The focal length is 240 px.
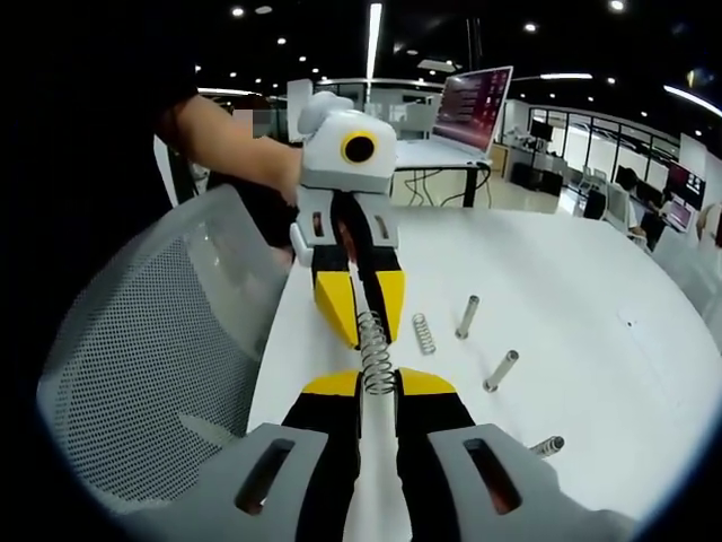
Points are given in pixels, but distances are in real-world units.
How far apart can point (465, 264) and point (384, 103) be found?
583.9 cm

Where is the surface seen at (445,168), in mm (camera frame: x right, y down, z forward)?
(154, -202, 451)

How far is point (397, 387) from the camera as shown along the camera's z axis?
9.1cm

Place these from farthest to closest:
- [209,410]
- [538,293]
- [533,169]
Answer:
[533,169] → [538,293] → [209,410]

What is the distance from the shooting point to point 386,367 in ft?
0.404

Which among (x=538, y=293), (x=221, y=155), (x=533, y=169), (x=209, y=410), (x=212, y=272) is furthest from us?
(x=533, y=169)

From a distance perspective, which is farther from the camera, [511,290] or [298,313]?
[511,290]

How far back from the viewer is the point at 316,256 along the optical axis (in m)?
0.160

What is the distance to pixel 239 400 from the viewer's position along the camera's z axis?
0.198 metres

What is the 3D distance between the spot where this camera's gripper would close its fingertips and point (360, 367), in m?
0.115

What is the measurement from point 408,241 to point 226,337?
1.168ft

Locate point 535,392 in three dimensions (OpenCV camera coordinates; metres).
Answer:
(0.177, 0.136, 0.185)

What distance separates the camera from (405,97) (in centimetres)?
462.4

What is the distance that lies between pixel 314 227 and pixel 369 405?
165 mm

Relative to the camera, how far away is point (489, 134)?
16.38 inches

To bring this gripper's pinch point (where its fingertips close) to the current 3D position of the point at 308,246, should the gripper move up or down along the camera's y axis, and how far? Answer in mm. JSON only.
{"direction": "up", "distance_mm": 76}

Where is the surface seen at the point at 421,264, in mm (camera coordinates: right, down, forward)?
(83, -2, 389)

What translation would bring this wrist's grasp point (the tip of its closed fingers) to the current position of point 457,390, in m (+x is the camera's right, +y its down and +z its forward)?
(0.082, 0.062, 0.079)

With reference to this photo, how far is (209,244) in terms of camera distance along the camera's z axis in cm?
23.5

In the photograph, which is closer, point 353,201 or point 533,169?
point 353,201

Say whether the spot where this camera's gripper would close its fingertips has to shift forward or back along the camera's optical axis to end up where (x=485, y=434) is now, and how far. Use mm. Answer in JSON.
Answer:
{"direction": "back", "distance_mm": 75}

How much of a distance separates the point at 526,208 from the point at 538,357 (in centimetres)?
361.6

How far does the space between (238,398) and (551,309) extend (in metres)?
0.431

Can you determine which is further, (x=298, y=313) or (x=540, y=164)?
(x=540, y=164)

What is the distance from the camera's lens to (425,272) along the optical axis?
0.370 meters

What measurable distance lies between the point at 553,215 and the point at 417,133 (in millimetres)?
5355

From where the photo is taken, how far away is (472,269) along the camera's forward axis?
0.377 metres
